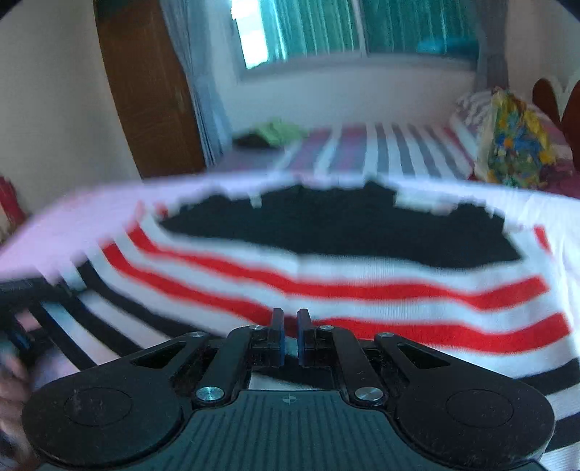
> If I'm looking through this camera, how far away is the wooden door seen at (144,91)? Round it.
About 5 ft
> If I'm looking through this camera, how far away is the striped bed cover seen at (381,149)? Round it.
About 4 ft
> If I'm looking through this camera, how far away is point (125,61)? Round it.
About 5 ft
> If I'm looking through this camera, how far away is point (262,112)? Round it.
About 5 ft
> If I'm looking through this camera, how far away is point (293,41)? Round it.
About 4 ft
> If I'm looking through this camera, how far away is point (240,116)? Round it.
About 6 ft
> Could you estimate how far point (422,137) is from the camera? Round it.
About 4 ft
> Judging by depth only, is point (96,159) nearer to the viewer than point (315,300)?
No
